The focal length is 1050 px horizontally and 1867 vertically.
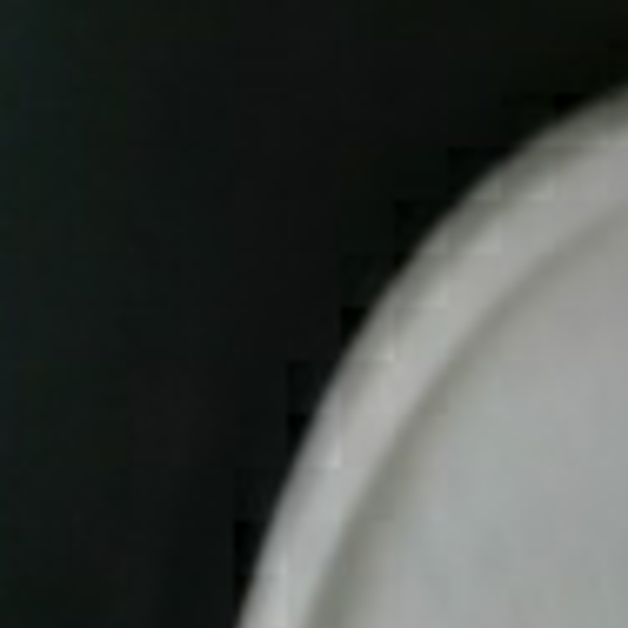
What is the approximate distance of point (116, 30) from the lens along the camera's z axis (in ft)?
0.578

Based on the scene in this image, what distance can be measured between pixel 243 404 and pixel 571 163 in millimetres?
61

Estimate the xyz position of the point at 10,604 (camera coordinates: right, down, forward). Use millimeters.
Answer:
(-53, 29, 192)

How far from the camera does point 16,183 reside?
18.0 cm

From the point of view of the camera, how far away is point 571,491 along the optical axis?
183mm

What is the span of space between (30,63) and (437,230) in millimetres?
67

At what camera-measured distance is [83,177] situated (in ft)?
0.589

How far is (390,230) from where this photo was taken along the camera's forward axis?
182mm

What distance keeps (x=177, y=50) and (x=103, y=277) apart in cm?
2.5

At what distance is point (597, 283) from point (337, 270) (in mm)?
45

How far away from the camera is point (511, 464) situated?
18.2 cm

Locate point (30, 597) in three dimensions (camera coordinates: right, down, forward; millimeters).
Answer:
(-49, 28, 192)

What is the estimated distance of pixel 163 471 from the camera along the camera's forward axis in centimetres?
18.8

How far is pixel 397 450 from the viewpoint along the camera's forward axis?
0.183 m

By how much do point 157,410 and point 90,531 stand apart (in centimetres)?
1.7

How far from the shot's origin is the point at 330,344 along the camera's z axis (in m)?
0.185

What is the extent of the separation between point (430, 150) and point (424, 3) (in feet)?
0.045

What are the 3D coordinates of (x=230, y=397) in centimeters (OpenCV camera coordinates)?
(-1.4, 0.8, 18.6)
